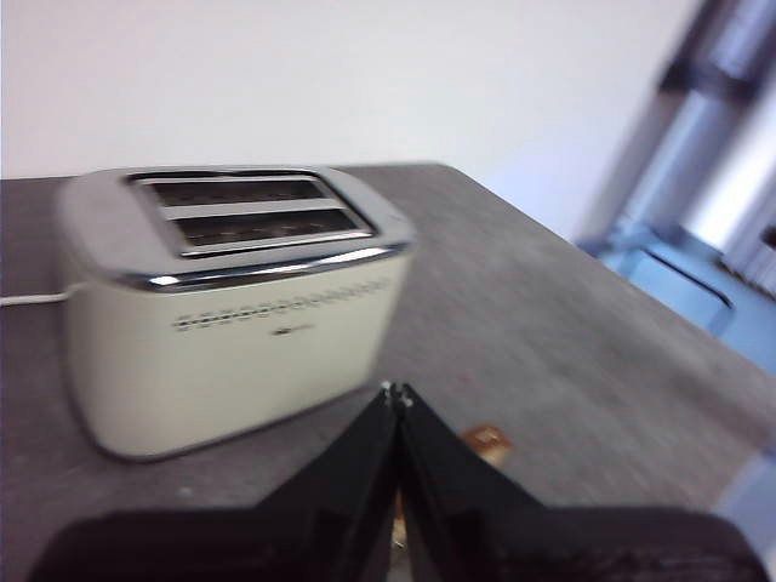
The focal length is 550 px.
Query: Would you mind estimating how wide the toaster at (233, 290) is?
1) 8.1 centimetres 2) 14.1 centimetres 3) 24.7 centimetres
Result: 3
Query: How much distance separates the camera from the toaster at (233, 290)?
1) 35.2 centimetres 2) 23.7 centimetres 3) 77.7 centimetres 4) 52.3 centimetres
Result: 1
